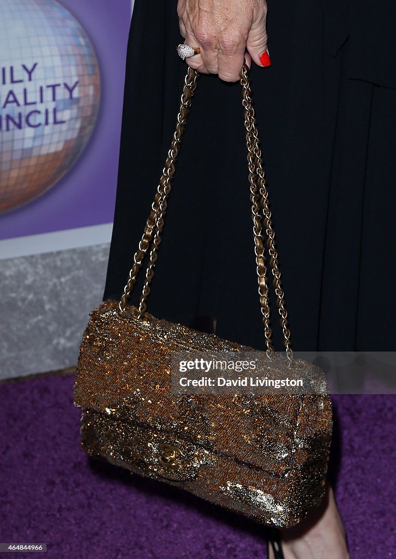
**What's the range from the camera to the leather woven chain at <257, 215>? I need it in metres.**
It's about 1.039 m away.

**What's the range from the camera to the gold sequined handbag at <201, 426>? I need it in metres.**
It's about 1.022 m away.

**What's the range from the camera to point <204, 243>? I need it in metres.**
It's about 1.181 m away.

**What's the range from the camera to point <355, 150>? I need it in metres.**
It's about 1.069 m away.

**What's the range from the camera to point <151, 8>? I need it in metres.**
It's about 1.087 m away.

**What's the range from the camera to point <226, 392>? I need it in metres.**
It's about 1.016 m away.

